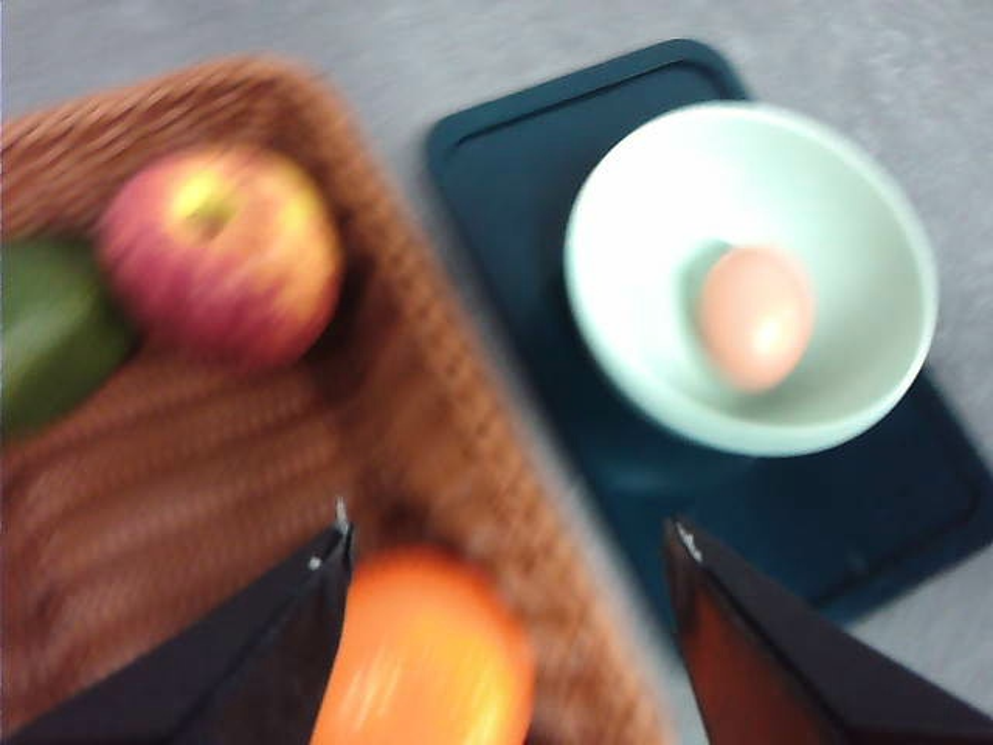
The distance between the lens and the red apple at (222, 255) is 21.7 centimetres.
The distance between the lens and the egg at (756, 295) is 31.1 centimetres.
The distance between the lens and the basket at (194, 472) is 26.3 centimetres.
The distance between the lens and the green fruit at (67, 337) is 23.2 centimetres.
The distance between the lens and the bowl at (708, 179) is 30.2 centimetres.
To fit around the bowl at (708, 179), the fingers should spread 13.8 centimetres.
